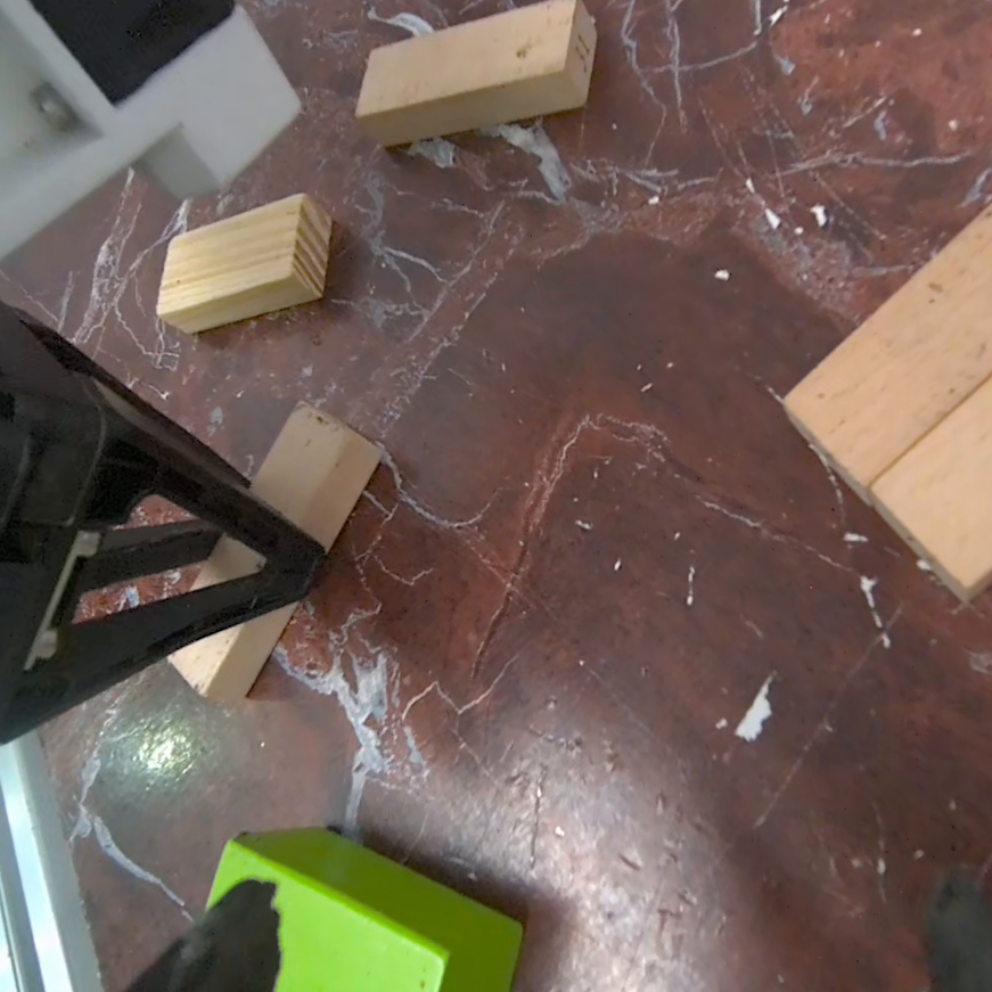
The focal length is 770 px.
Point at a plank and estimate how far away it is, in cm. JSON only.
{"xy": [246, 265], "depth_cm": 24.7}
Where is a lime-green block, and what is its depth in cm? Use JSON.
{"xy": [398, 959], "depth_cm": 14.4}
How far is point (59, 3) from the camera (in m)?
0.12
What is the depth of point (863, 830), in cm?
14.5
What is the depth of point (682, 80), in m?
0.21
